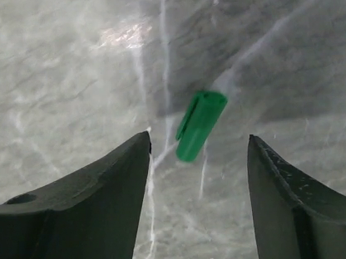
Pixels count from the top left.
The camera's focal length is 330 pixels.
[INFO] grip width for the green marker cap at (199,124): 0.014 meters.
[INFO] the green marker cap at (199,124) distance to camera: 0.155 meters.
